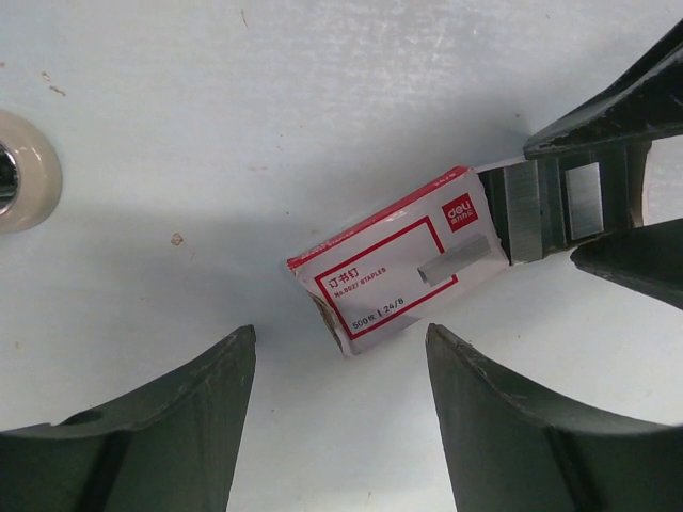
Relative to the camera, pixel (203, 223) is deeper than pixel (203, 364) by 4.2 centimetres.
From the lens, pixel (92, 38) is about 12.1 centimetres away.
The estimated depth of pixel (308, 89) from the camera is 13.3 centimetres.
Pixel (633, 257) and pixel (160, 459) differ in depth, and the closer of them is pixel (160, 459).
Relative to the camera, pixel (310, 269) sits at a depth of 14.1 centimetres.
